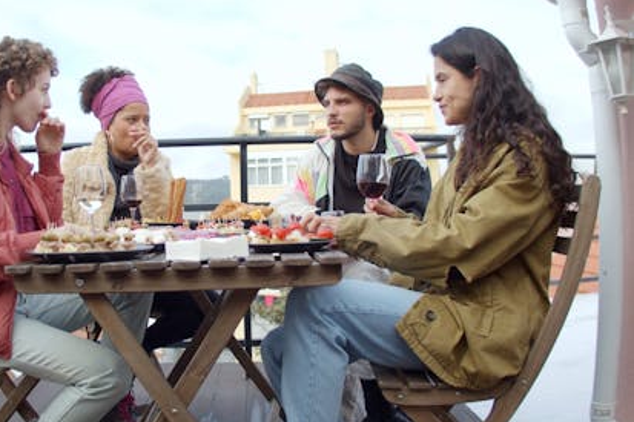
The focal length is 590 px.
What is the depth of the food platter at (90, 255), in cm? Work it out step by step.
Opposite edges: (28, 260), (154, 251)
Actual size: about 29.0 cm
Size in pixels = sqrt((154 - 28)^2 + (260 - 251)^2) = 126 px
Depth = focal length * actual size / size in pixels = 590 * 29.0 / 126 = 135.8 cm
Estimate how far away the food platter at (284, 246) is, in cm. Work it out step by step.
Opposite edges: (249, 249), (329, 244)
Actual size: about 19.5 cm
Size in pixels = sqrt((329 - 249)^2 + (249 - 244)^2) = 80 px
Depth = focal length * actual size / size in pixels = 590 * 19.5 / 80 = 143.8 cm
